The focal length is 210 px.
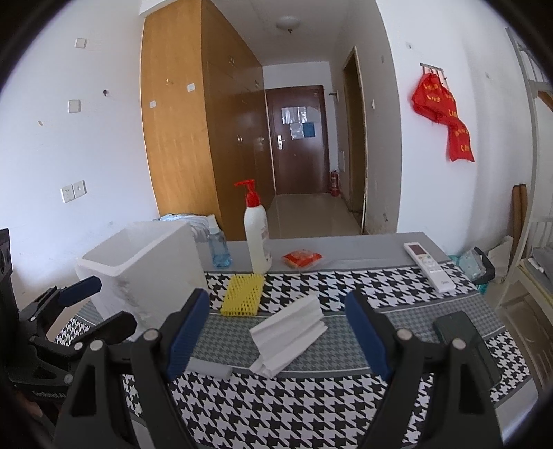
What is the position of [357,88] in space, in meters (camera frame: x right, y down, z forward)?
(1.026, -1.858, 2.063)

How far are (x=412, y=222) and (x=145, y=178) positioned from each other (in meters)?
2.04

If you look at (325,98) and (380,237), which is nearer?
(380,237)

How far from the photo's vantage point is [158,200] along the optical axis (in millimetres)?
1575

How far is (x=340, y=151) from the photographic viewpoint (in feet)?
10.49

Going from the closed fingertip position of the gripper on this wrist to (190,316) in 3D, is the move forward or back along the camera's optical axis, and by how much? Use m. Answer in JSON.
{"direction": "back", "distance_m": 0.042}

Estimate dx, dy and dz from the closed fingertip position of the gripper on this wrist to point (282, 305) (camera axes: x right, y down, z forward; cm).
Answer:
(1.0, 8.9, 23.6)

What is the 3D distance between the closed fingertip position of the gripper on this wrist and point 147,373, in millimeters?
92

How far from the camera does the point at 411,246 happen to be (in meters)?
0.46

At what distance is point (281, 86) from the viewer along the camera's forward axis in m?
3.15

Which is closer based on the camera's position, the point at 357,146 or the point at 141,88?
the point at 141,88

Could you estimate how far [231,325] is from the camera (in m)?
0.33

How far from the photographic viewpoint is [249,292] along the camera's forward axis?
38.7 centimetres

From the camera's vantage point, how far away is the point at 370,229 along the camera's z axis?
1960mm

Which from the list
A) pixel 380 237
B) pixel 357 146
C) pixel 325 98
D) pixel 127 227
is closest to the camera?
pixel 127 227

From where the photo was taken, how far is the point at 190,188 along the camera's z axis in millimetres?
1491

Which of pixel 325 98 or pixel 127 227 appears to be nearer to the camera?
pixel 127 227

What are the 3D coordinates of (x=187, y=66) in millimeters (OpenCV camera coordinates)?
(-649, -1228, 1068)

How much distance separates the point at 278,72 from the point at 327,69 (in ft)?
2.95

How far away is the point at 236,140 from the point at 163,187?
0.83 metres

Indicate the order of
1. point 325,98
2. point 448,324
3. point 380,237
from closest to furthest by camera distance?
point 448,324 → point 380,237 → point 325,98

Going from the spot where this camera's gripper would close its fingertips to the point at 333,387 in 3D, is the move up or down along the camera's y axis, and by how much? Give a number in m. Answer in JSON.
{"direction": "down", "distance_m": 0.155}

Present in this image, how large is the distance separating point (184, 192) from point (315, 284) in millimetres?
1429

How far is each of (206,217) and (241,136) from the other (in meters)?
1.03

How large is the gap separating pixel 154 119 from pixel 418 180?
1970mm

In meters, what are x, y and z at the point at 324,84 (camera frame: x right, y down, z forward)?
(0.844, -2.694, 3.024)

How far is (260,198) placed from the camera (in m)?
2.88
